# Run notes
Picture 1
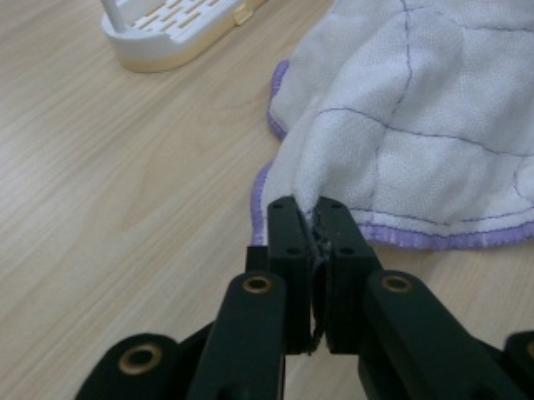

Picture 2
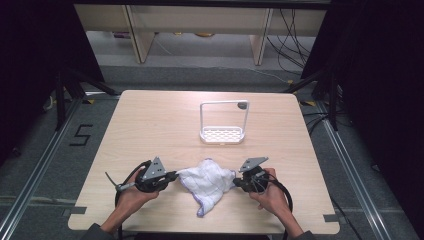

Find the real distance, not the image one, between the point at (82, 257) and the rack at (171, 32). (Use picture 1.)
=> 164 millimeters
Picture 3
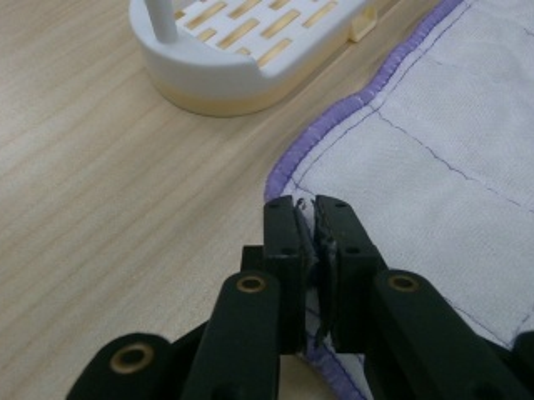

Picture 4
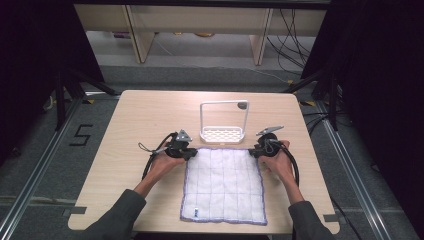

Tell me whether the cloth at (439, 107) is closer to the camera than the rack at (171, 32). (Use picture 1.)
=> yep
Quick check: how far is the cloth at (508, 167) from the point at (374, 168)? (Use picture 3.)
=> 50 millimeters
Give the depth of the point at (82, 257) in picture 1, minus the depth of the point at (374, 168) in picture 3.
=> 38 millimeters
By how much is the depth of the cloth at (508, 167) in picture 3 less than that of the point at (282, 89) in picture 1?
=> 55 millimeters
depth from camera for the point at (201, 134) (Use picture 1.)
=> 206 millimeters
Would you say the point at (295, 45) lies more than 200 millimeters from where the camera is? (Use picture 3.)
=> nope
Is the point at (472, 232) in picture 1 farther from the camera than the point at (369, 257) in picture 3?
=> yep
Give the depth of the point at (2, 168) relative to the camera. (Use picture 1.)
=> 208 millimeters
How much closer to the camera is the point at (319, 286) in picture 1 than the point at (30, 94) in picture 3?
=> 63 millimeters
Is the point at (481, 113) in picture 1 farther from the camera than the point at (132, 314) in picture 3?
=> yep
